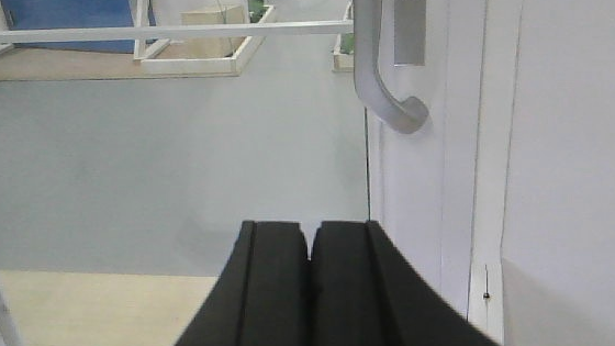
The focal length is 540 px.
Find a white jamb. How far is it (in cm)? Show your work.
Location: (488, 89)
Edge pixels: (478, 104), (512, 106)
Span in pixels = √((512 − 478)² + (106 − 104)²) = 34 px
Physical span ≈ 3.2 cm
Distance = focal length × physical span ÷ span in pixels = 540 × 3.2 ÷ 34 = 50.8 cm
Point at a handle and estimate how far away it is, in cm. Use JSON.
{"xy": [368, 13], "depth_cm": 43.7}
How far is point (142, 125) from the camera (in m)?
0.595
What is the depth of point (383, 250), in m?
0.102
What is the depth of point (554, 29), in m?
0.484
